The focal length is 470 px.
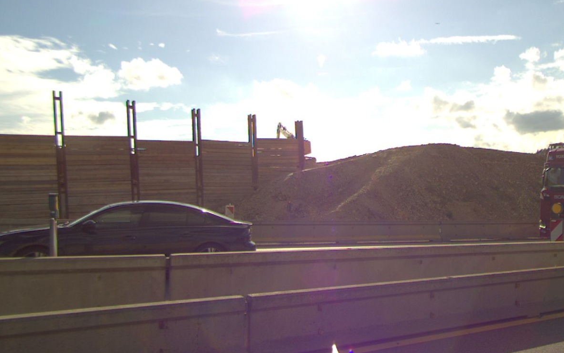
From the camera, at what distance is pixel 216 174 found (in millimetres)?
25782

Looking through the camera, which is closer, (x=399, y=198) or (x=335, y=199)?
(x=335, y=199)

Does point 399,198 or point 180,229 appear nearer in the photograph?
point 180,229

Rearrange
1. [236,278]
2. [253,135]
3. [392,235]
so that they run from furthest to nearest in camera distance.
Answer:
[253,135] > [392,235] > [236,278]

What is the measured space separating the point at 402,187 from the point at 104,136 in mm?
14918

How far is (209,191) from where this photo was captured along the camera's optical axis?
83.9 feet

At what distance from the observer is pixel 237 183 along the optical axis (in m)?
26.3

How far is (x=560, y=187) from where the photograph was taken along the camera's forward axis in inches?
701

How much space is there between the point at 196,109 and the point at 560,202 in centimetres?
1786

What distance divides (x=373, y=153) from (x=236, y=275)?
74.2ft

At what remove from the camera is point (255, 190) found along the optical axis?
911 inches

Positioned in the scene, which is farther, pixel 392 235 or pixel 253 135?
pixel 253 135

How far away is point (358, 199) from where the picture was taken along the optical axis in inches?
873

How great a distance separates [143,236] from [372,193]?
15954mm

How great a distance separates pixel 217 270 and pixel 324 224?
10847 millimetres

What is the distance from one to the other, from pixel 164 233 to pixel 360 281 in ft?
12.5

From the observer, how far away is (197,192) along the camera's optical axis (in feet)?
82.8

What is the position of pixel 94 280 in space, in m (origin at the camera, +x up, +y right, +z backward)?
(-1.15, -2.13, -5.60)

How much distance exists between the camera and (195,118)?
2544 cm

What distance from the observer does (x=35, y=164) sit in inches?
873

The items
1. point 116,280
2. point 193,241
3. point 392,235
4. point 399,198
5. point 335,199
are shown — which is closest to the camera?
point 116,280

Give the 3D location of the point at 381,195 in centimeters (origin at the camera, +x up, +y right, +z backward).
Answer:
(-91, 495, -2302)

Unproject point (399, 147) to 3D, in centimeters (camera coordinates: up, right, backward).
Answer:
(180, 758, -2981)
